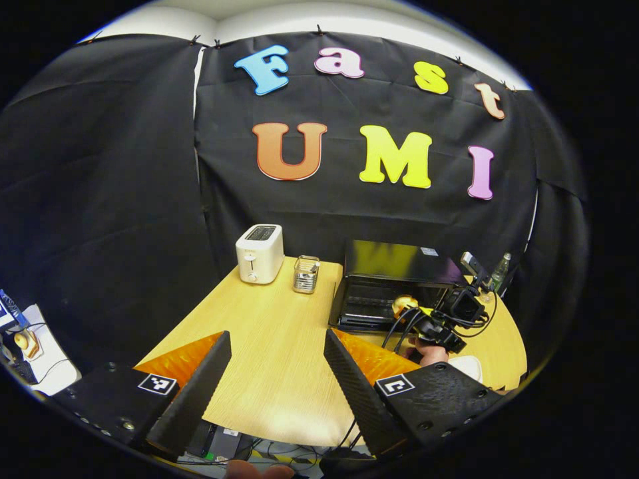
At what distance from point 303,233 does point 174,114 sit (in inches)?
30.13

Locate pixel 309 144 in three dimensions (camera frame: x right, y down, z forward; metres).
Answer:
(-0.025, -0.438, 0.784)

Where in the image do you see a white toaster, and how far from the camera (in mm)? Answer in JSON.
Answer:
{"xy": [259, 254], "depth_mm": 582}

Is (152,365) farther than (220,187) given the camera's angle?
No

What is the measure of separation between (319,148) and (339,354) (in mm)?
837

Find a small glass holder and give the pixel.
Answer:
(306, 274)

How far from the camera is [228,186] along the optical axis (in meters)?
0.779

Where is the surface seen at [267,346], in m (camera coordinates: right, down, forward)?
(-0.106, 0.271, 0.409)

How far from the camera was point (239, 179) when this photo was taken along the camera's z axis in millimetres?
778

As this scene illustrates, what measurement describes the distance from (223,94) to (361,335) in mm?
1105

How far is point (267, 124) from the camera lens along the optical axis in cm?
73.8

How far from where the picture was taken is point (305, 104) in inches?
28.70

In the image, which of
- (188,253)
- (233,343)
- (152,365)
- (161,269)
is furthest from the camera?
(188,253)

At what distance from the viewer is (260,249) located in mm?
576

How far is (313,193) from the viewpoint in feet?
2.759

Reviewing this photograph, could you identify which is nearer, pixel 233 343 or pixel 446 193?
pixel 233 343

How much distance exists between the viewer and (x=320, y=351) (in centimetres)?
41.4

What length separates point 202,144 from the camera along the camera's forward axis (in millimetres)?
689

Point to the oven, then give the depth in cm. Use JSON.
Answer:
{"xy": [392, 283], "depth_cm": 41.4}

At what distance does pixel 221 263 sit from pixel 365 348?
95.0 cm
